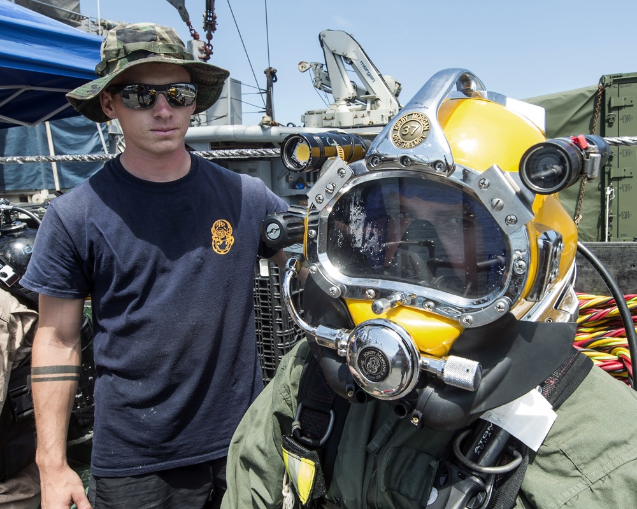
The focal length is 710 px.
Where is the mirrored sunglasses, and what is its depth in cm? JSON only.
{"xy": [151, 93], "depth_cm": 116.8}
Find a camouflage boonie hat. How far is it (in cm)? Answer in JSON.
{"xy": [145, 52], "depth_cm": 117.8}
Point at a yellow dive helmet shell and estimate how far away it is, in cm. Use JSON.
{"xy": [481, 151], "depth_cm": 85.9}
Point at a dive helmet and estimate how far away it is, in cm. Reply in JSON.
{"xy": [436, 257], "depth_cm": 89.6}
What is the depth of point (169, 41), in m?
1.21
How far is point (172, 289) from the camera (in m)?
1.19
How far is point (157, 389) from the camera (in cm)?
118.9
